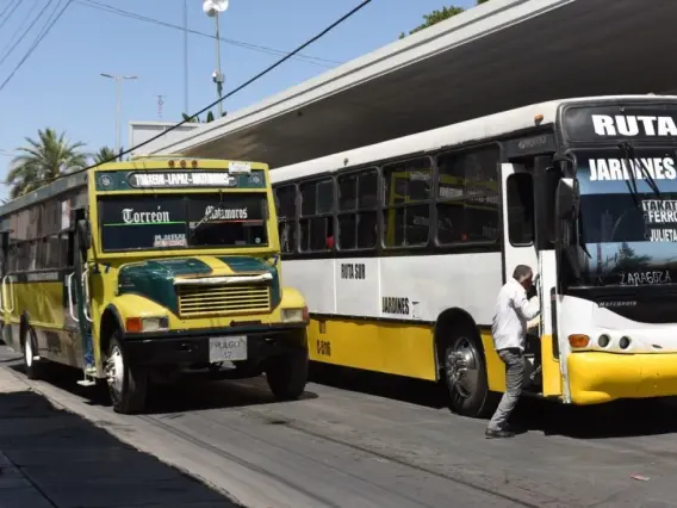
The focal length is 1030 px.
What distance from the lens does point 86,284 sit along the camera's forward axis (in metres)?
12.9

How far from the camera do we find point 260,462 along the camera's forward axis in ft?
29.5

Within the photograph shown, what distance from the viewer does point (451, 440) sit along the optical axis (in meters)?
9.84

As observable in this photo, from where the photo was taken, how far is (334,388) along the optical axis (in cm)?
1491

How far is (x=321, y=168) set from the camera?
14.4 m

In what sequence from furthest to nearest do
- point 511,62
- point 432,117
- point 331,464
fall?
point 432,117 > point 511,62 > point 331,464

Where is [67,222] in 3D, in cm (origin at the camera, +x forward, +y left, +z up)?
(1404, 367, 43)

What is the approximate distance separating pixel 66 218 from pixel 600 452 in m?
8.19

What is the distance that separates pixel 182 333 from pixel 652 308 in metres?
5.17

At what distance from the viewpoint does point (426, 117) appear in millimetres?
22690

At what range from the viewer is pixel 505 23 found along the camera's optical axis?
1514 cm

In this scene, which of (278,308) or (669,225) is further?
(278,308)

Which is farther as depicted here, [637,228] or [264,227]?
[264,227]

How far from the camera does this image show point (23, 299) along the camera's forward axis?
1741 centimetres

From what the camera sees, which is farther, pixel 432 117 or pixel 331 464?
pixel 432 117

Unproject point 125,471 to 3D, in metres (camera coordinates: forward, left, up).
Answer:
(8.34, 1.71, -1.75)

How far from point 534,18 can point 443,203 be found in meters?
4.61

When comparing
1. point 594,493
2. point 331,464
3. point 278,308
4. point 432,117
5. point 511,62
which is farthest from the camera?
point 432,117

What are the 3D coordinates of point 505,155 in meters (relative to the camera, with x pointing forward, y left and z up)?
(10.31, -1.67, 0.98)

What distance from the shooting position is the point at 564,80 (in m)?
18.5

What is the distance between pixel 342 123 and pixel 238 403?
11.8 m

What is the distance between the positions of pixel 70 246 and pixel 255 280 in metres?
3.18

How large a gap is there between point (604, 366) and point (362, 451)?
7.49ft
